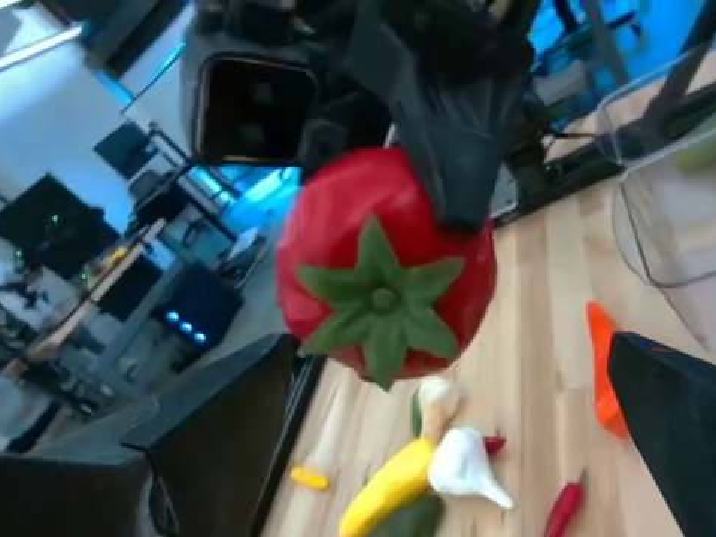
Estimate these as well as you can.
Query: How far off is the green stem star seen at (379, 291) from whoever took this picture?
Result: ~12.7 cm
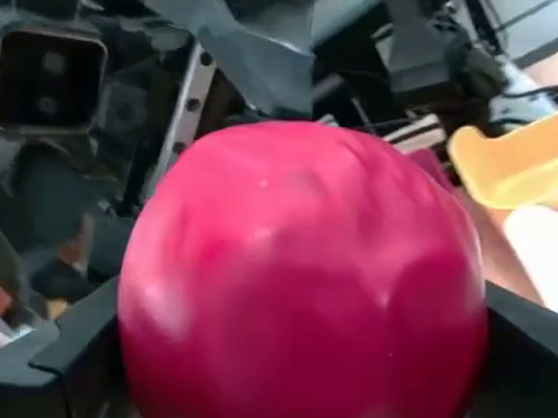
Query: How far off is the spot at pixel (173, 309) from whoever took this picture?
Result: ~6.6 cm
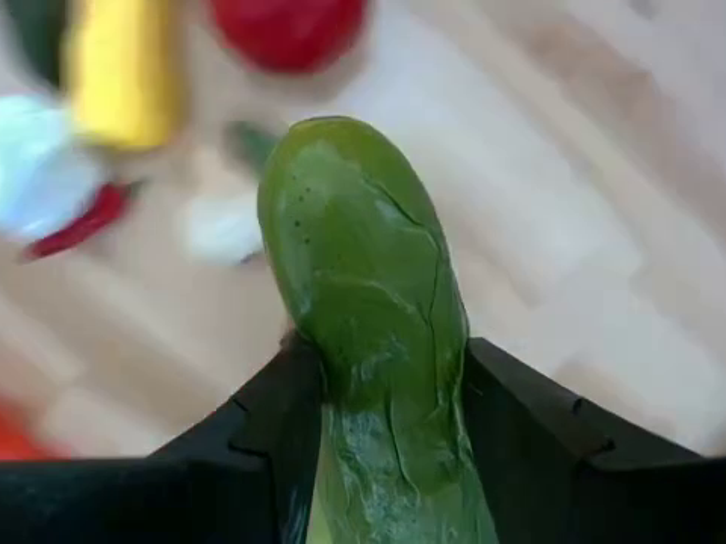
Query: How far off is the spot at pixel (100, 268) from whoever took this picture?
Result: ~24.6 cm
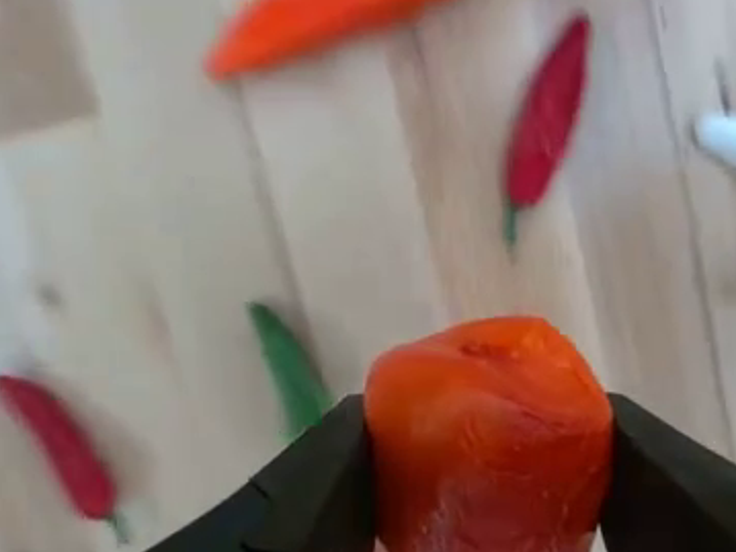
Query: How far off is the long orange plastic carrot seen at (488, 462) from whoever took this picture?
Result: ~8.5 cm
